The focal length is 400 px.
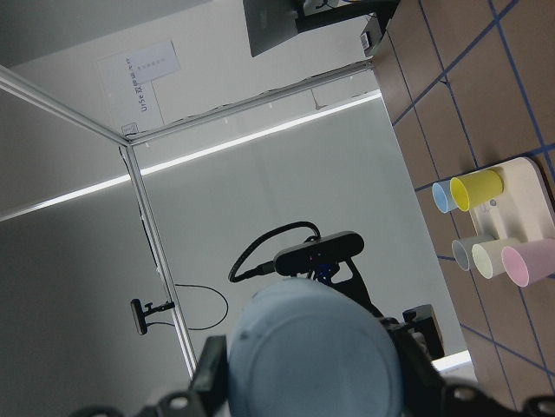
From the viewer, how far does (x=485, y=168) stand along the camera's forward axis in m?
0.89

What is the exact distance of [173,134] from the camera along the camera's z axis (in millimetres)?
1496

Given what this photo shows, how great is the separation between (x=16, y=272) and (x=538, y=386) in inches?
109.64

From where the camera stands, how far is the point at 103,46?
8.857ft

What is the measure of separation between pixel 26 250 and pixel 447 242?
2.49m

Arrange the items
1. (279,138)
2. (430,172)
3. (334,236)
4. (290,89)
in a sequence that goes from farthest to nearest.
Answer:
(279,138) > (290,89) > (430,172) > (334,236)

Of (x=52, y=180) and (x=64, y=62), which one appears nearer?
(x=52, y=180)

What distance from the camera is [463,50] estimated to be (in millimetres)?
834

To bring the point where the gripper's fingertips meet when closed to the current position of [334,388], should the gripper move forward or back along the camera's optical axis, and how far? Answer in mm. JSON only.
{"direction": "back", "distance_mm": 27}

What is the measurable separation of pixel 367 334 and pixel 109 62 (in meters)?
2.99

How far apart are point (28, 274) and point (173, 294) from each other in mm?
1679

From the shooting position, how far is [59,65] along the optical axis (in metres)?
2.72

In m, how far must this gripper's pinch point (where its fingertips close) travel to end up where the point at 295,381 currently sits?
0.03

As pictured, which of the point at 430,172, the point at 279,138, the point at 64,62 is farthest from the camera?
the point at 64,62

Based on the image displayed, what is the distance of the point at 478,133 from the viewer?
88.3cm

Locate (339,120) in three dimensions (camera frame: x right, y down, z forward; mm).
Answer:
(368, -539, 2466)

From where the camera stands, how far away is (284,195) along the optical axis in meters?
2.48

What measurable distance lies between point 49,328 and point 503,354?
99.50 inches

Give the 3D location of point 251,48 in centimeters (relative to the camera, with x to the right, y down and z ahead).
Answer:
(-9.2, -53.8, 135.5)

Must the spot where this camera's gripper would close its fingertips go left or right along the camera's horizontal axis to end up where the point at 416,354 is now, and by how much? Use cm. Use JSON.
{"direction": "right", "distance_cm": 3.4}

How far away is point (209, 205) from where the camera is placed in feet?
8.19

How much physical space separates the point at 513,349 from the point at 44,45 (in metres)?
3.13

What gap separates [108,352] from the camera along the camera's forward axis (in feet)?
8.20

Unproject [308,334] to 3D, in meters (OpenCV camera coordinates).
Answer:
(0.010, 0.042, 0.134)

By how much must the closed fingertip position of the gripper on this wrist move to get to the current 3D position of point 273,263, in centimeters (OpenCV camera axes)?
(-1.7, -0.3, 24.1)

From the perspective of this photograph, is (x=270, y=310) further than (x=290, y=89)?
No

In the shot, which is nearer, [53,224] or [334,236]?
[334,236]
